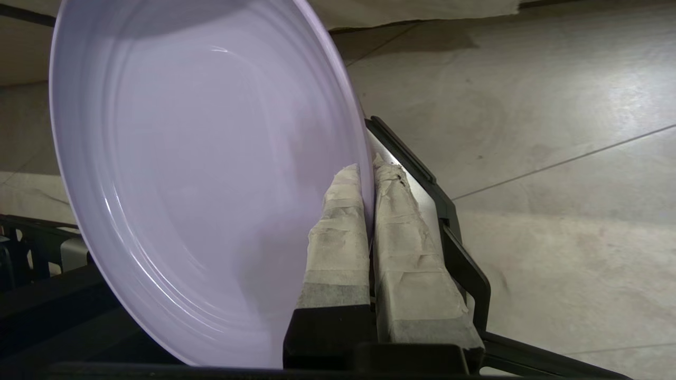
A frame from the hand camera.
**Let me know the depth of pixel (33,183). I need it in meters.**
about 1.376 m

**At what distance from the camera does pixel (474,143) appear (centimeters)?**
about 62.1 cm

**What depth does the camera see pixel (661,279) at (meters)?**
about 0.535 m

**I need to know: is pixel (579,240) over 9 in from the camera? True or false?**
true

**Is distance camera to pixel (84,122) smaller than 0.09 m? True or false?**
false

